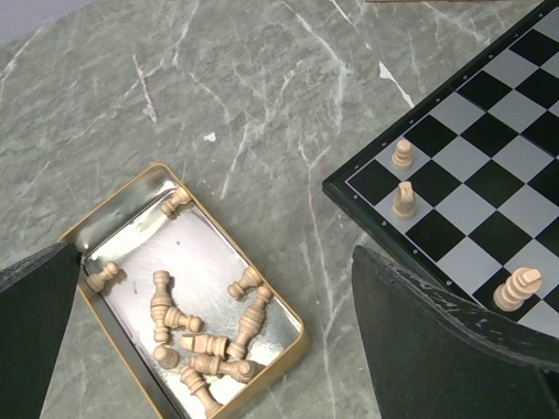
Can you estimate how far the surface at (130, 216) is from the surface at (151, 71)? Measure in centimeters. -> 17.9
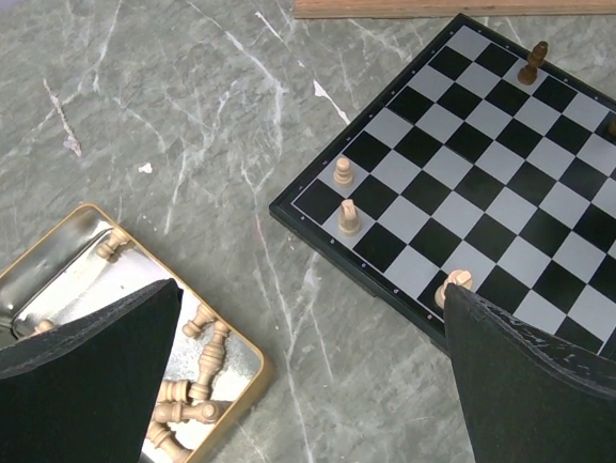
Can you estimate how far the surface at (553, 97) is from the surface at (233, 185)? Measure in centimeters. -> 30.2
